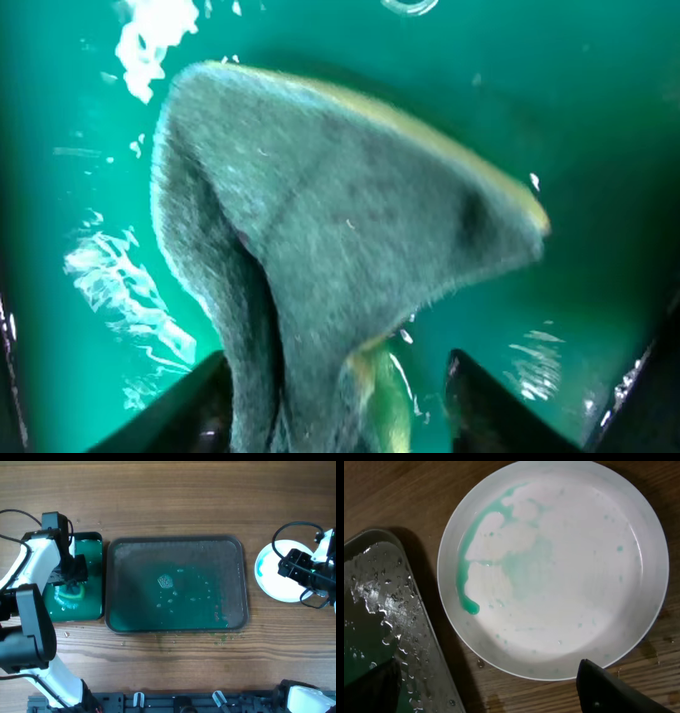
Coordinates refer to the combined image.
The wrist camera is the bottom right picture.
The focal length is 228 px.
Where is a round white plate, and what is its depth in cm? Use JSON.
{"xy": [568, 581], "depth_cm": 20.8}
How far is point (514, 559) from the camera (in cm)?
22.2
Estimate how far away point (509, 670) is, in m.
0.211
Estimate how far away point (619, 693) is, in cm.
6.5
